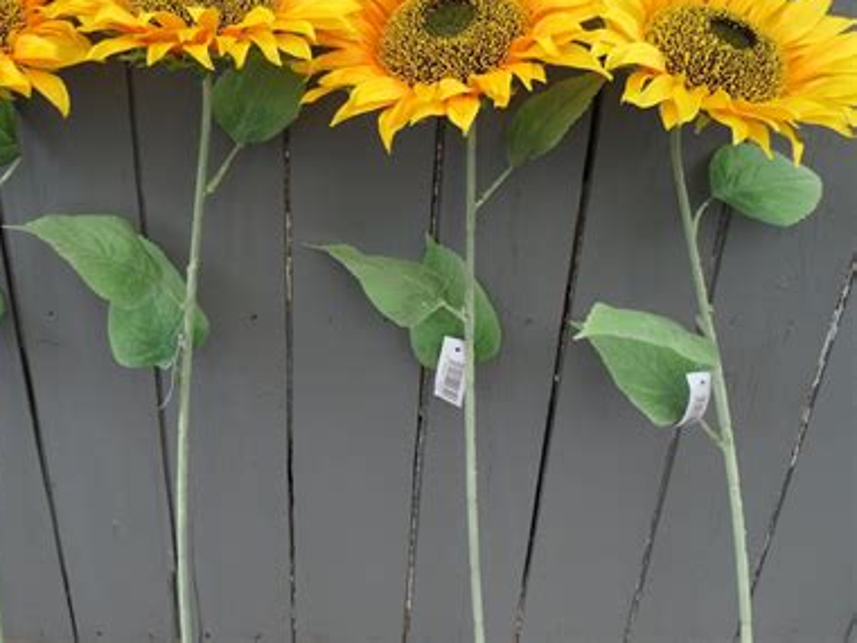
Along the camera's viewing axis, the textured seed center at pixel (449, 32) is 96.9 centimetres out.
